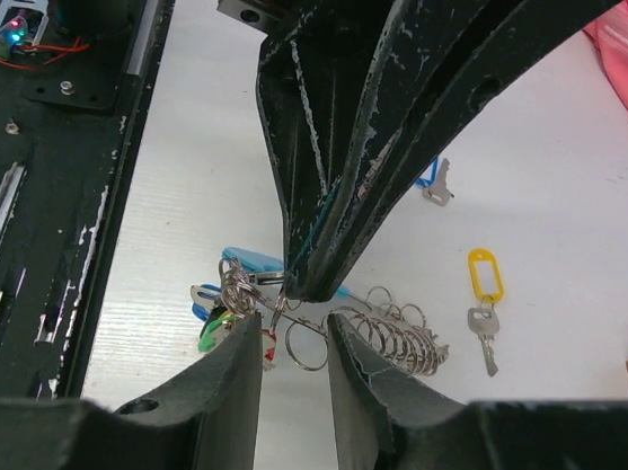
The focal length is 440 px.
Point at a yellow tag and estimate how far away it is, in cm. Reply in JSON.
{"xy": [487, 284], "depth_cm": 35.2}
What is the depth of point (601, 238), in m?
0.397
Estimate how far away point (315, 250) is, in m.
0.132
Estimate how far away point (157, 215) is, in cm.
32.8
